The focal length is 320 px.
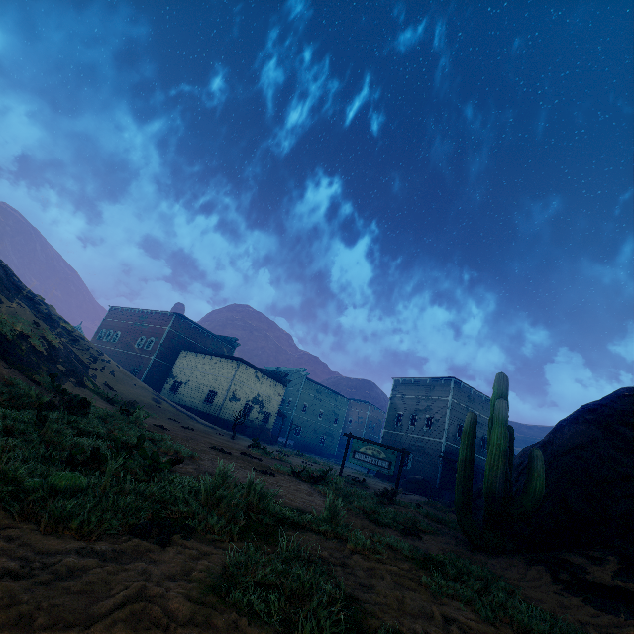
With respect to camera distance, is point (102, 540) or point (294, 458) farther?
point (294, 458)

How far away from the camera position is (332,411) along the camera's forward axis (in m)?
58.5

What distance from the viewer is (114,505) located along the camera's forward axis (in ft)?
9.06

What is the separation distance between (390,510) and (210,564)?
7.23 metres

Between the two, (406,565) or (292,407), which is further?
(292,407)

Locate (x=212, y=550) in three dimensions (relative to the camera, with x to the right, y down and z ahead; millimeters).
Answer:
(-926, 2067, 2809)

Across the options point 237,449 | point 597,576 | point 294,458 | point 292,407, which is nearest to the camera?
point 597,576

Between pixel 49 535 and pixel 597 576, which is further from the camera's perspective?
pixel 597 576

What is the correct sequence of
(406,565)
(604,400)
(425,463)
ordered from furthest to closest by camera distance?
(425,463), (604,400), (406,565)

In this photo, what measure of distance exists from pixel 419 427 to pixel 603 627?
2965 cm

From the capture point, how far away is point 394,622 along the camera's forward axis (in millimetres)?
2590

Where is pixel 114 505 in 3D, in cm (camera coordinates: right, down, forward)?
(-176, 164, 276)

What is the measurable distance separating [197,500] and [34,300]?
24.2 meters

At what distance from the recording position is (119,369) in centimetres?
2353

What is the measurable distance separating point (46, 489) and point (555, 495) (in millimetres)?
10494

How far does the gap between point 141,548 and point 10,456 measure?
1814 millimetres

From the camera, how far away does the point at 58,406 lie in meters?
6.74

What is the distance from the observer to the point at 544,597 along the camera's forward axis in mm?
4758

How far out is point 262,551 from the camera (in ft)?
9.47

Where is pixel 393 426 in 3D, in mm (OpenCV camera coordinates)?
(8461, 12064, 34938)

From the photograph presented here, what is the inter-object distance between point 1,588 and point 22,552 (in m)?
0.41

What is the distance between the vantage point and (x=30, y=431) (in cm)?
437

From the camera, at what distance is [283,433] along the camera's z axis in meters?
52.2
